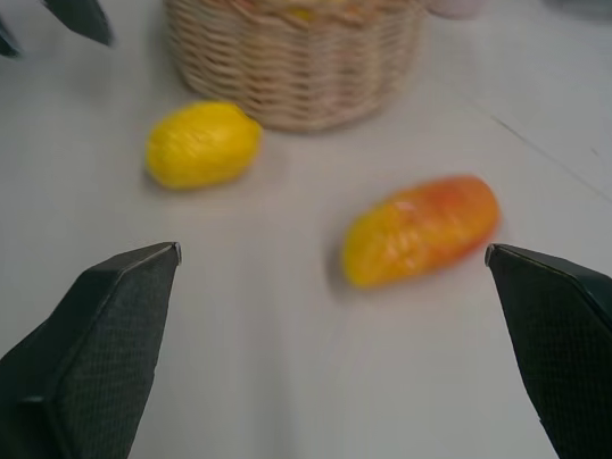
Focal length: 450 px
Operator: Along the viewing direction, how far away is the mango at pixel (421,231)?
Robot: ~25.4cm.
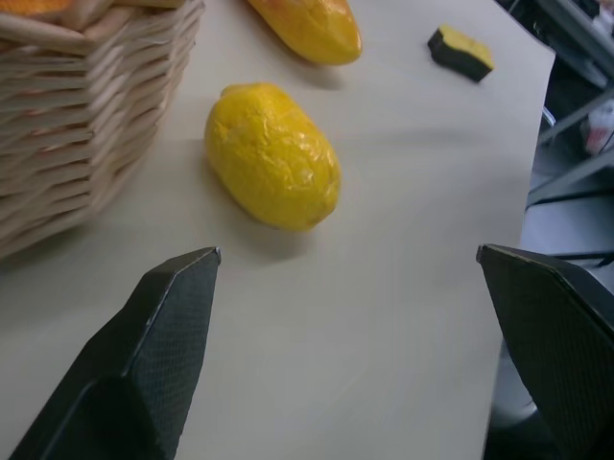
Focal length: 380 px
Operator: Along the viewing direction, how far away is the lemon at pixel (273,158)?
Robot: ~16.5cm.
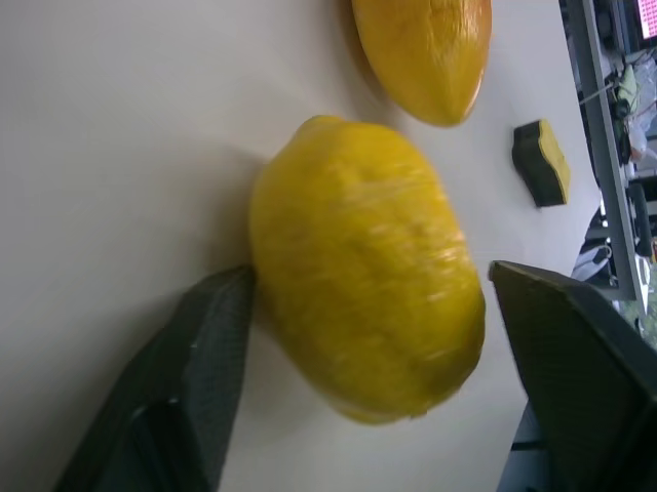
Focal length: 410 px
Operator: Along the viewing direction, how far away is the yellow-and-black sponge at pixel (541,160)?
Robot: ~29.5cm.
